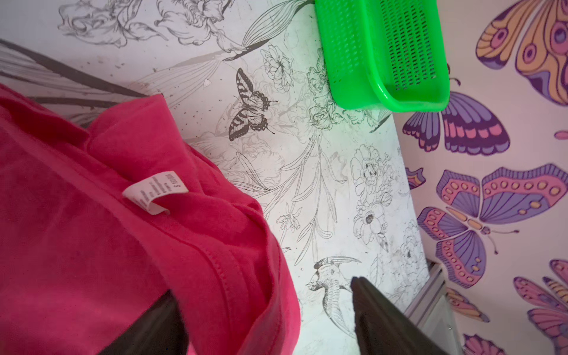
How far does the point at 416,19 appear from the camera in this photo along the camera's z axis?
14.98 inches

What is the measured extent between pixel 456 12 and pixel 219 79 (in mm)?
445

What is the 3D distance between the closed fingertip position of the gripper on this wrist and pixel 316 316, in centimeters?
23.7

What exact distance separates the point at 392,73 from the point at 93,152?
50.2 cm

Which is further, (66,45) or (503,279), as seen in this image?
(503,279)

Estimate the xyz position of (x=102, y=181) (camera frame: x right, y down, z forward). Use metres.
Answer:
(-0.092, 0.004, 0.107)

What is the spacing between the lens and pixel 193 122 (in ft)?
0.71

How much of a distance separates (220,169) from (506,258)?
1.859 ft

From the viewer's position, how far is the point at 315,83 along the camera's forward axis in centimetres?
32.1

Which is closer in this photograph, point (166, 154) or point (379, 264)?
point (166, 154)

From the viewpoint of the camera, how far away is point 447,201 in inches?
17.49

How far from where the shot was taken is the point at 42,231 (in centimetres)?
11.2

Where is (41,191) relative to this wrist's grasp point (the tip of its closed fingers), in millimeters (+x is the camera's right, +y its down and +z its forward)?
(-131, -41, 16)

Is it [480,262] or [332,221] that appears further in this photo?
[480,262]

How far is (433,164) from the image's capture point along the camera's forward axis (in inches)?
17.66

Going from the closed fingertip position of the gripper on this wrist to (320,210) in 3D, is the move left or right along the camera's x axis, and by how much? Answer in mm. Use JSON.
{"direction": "right", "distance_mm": 68}

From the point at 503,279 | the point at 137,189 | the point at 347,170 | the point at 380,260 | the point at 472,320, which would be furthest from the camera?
the point at 472,320

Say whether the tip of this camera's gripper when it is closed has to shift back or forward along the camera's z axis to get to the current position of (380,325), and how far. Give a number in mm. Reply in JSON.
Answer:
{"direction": "back", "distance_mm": 26}

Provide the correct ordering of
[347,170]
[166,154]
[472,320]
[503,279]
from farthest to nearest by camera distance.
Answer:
1. [472,320]
2. [503,279]
3. [347,170]
4. [166,154]

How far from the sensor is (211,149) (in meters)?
0.22

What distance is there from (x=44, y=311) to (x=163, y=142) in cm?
10.4

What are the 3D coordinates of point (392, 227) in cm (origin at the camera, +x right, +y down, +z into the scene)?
(23.8, 10.1, 40.1)

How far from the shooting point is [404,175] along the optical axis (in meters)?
0.44

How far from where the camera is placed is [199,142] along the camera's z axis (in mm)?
217

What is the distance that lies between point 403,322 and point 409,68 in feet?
1.55

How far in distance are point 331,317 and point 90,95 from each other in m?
0.38

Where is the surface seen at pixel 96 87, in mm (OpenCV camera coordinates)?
(-157, -72, 175)
